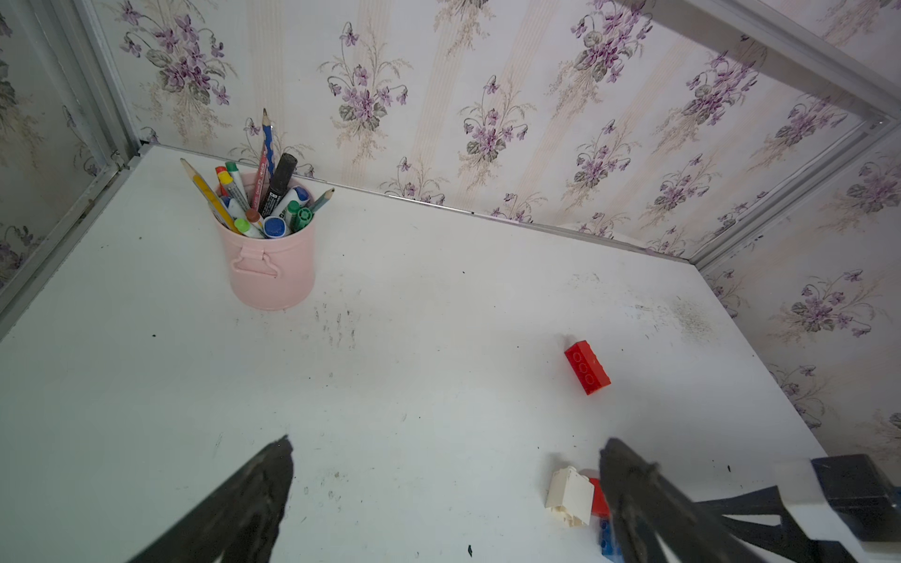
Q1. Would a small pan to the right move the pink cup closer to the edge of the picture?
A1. yes

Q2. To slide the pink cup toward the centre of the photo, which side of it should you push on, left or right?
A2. left

